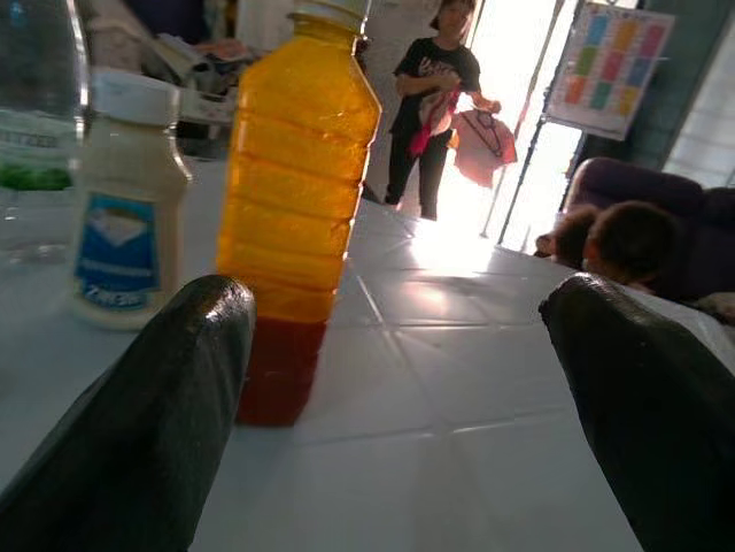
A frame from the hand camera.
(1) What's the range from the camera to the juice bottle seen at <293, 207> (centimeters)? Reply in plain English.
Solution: Its depth is about 19.3 cm.
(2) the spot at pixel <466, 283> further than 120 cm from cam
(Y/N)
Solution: N
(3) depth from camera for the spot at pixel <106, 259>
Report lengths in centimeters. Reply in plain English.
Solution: Close to 25.0 cm.
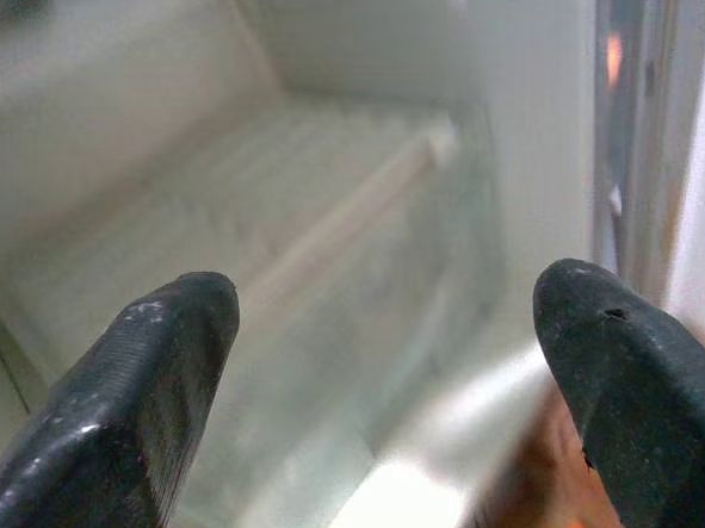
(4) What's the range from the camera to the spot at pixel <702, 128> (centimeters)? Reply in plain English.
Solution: Its depth is about 28.8 cm.
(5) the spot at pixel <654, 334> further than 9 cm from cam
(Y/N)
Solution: N
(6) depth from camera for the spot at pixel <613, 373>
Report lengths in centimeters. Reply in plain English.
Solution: Close to 7.2 cm.
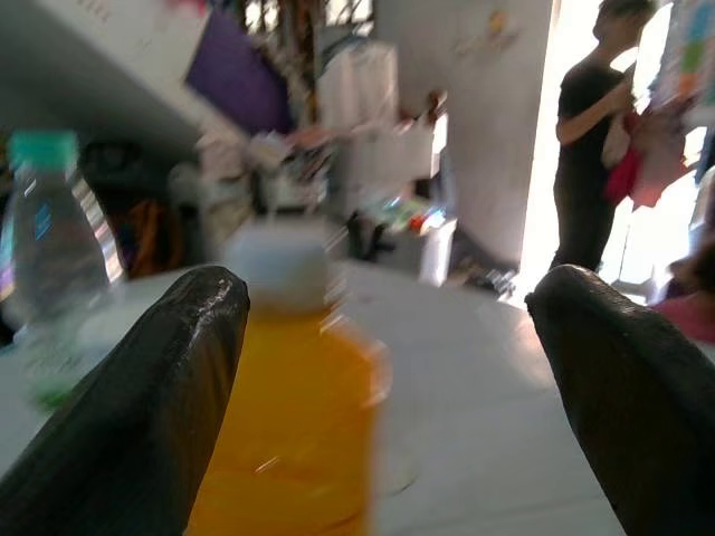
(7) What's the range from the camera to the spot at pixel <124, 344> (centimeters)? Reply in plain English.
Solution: Its depth is about 6.8 cm.
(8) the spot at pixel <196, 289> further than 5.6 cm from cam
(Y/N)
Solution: Y
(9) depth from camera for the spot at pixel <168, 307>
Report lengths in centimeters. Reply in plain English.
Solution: Close to 7.5 cm.
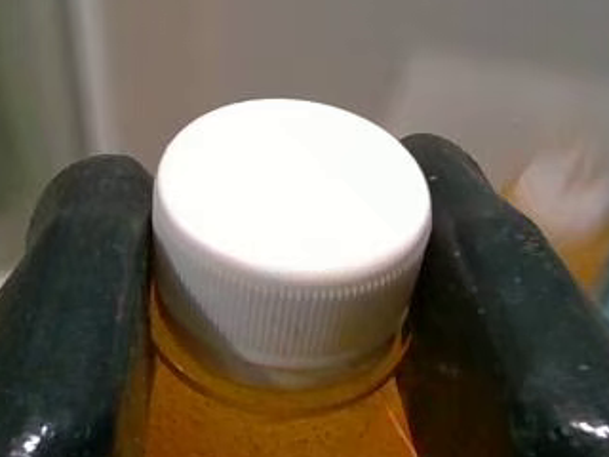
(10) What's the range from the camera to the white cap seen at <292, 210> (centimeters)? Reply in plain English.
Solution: Its depth is about 7.5 cm.
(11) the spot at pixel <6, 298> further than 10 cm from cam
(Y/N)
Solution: N
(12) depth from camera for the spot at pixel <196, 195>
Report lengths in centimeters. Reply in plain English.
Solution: Close to 7.6 cm.
